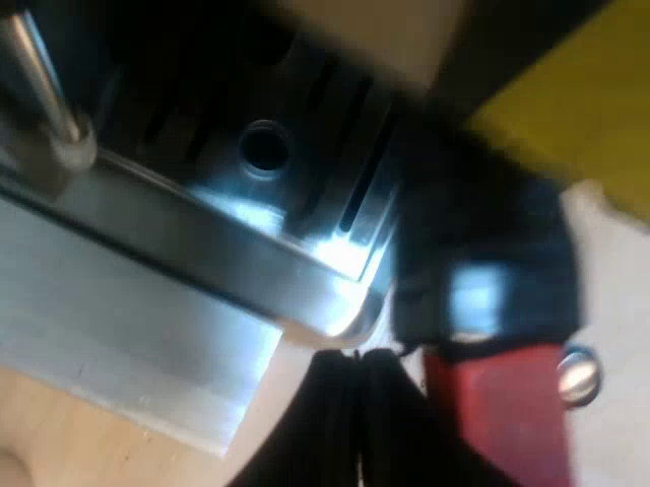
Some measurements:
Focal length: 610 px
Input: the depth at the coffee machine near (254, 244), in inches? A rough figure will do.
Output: 9 in
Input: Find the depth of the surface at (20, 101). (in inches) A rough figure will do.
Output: 6 in
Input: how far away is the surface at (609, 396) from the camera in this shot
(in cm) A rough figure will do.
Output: 32 cm
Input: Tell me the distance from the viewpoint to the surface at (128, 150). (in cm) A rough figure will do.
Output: 22 cm
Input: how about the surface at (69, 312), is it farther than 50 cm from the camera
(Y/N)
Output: N
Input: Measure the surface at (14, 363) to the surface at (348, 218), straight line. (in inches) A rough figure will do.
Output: 5 in
